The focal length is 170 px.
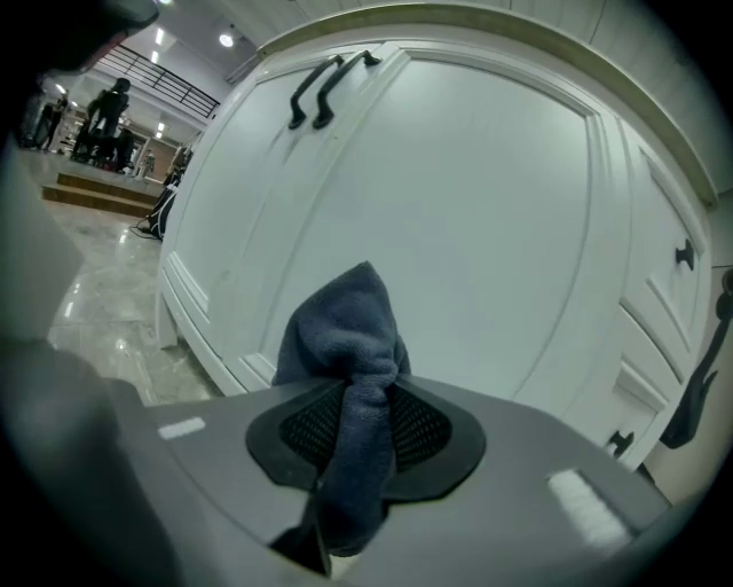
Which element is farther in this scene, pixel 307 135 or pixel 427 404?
pixel 307 135

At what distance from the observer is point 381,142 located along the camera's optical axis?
0.349 feet

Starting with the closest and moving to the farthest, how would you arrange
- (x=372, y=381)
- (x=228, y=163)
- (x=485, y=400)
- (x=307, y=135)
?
(x=485, y=400) < (x=372, y=381) < (x=307, y=135) < (x=228, y=163)

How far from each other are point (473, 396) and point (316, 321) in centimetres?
9.5

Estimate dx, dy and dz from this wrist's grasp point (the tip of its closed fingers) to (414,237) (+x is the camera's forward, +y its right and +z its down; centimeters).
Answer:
(0.3, 3.6, -8.7)

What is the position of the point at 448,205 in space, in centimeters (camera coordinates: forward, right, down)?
(10.1, 5.1, -5.5)

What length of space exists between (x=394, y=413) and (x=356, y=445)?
32 millimetres

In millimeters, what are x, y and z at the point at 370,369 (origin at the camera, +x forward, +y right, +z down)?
(93, 0, 46)

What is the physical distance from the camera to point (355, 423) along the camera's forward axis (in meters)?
0.086

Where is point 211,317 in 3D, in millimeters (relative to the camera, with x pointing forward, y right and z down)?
(161, -189, 33)

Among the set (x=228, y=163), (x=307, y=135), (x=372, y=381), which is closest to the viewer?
(x=372, y=381)

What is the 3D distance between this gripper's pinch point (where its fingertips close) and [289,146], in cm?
19.4

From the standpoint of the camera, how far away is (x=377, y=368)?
9.3 centimetres

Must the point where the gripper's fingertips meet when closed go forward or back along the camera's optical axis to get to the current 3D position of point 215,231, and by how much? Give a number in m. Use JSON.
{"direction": "forward", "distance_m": 0.050}

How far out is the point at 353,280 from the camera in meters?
0.107

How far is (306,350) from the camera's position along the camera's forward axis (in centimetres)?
9.9

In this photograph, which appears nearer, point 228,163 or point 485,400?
point 485,400

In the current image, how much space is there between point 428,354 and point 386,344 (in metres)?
0.037

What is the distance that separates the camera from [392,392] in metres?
0.092

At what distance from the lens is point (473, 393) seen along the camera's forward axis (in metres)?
0.070

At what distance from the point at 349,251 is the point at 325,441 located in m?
0.123

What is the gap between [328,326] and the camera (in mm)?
101

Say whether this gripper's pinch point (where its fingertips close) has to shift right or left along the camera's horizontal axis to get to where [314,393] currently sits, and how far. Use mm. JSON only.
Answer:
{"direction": "left", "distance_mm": 21}

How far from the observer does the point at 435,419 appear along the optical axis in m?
0.060

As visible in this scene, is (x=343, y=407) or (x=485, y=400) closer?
(x=485, y=400)

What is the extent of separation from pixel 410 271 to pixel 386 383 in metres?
0.072
